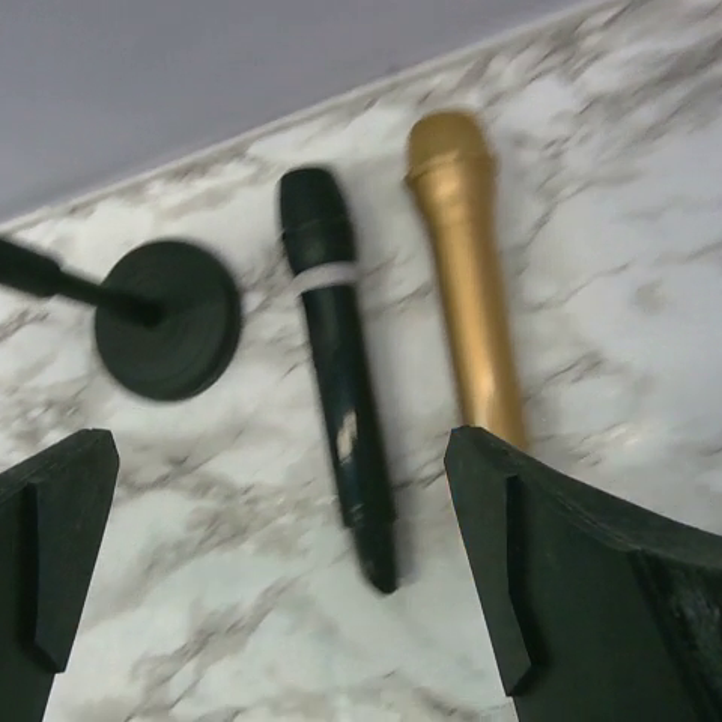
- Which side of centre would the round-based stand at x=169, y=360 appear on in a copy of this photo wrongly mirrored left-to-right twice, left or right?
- left
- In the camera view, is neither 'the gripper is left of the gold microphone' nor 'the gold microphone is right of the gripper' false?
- yes
